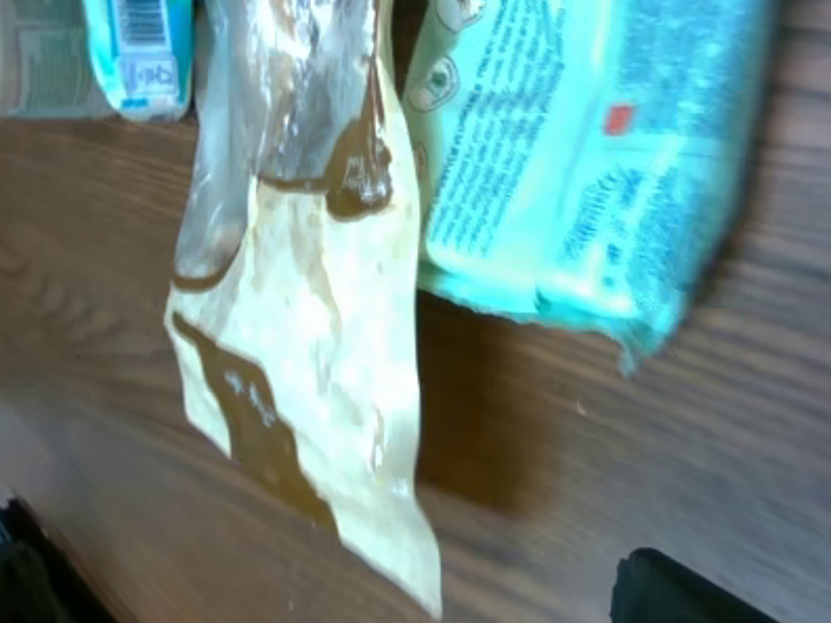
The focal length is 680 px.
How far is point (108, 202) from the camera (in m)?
0.322
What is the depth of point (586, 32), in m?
0.124
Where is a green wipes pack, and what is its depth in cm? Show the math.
Position in the image: (582, 95)
Endpoints: (405, 113), (743, 164)
Span in the image = sqrt((743 - 405)^2 + (164 - 113)^2) = 342 px
Real span: about 6.6 cm
Depth = focal length * real span / span in the image = 680 * 6.6 / 342 = 13.1 cm
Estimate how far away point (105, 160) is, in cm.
31.6
